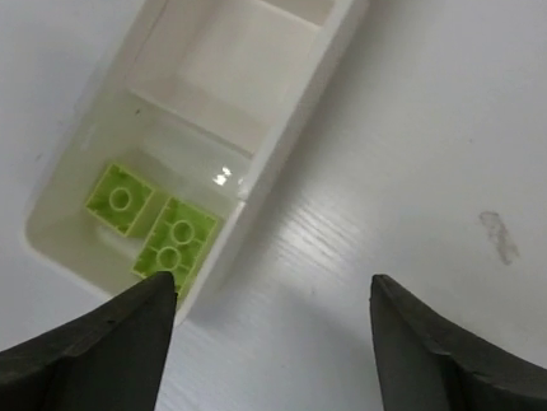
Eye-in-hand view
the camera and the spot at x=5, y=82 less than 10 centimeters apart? no
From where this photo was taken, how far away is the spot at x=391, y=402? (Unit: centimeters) 11.8 centimeters
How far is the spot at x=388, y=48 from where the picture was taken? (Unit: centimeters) 28.5 centimeters
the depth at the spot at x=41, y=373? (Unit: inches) 3.0 inches
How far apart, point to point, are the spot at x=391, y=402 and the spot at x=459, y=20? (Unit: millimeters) 234 millimeters
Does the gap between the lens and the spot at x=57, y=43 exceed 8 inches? yes
